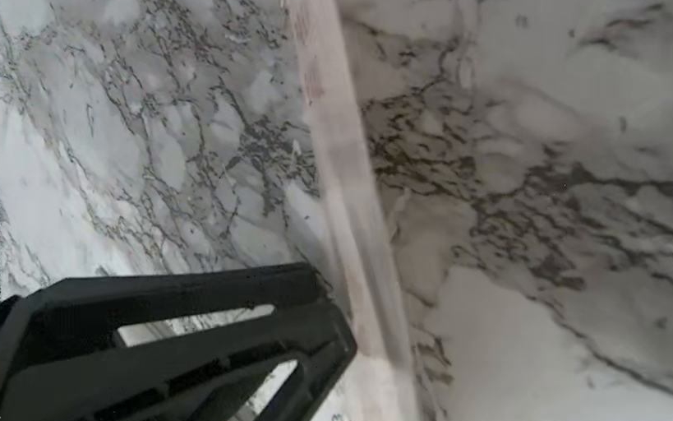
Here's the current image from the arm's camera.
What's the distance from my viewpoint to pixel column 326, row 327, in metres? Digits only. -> 0.149
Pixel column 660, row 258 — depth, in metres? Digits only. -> 0.113
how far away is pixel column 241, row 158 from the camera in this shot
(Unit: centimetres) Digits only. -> 20.3
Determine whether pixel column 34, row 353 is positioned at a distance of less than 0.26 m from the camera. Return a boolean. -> true
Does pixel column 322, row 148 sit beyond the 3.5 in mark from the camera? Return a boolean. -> true
